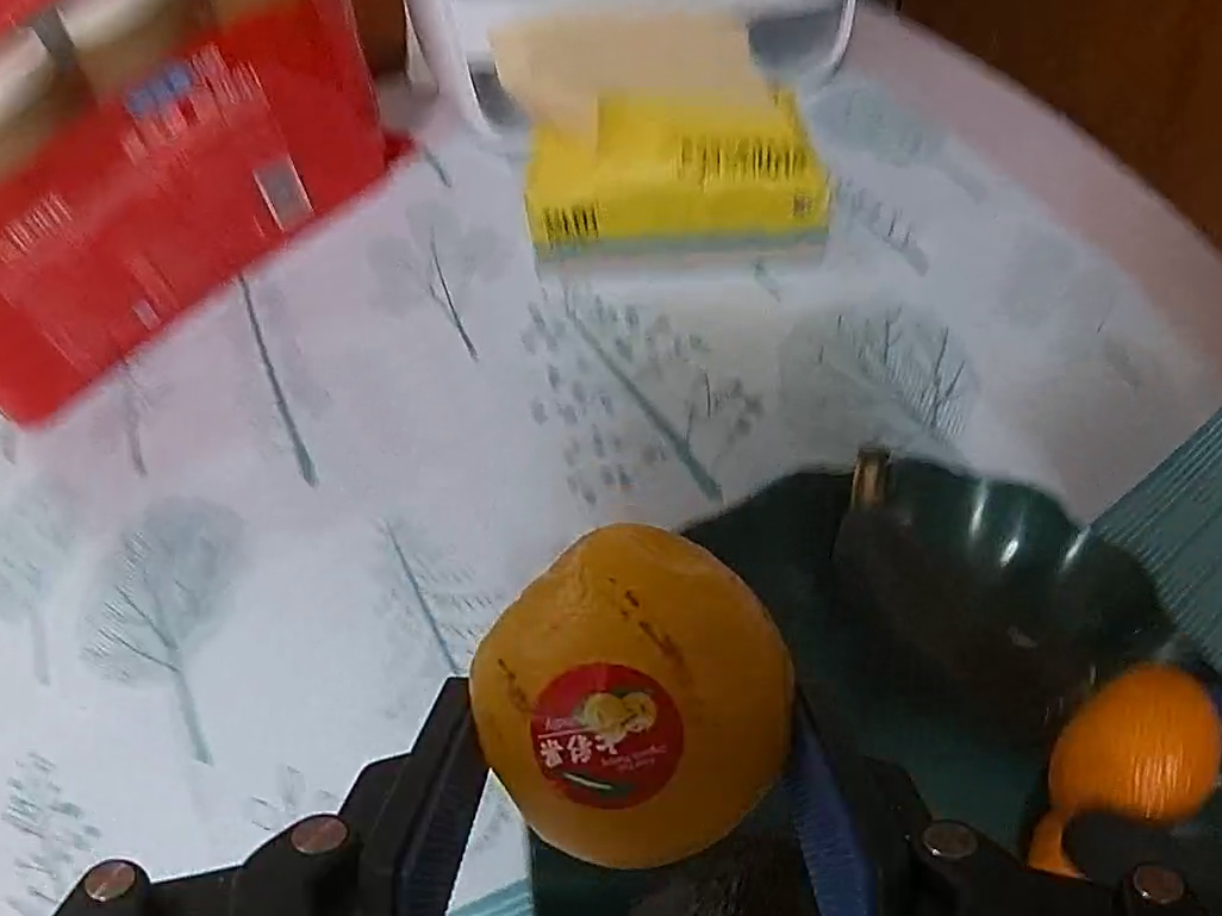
Q: Report the depth value at the red sticker. Report lengths in m.
A: 0.09
Q: how wide the red sticker is in m?
A: 0.02
Q: Camera-to-yellow tissue box seen at (677, 175) range in m?
A: 0.29
Q: Please determine how far apart the red sticker seen at (604, 729) and the yellow tissue box seen at (677, 175) are. Report lengths in m.
A: 0.27
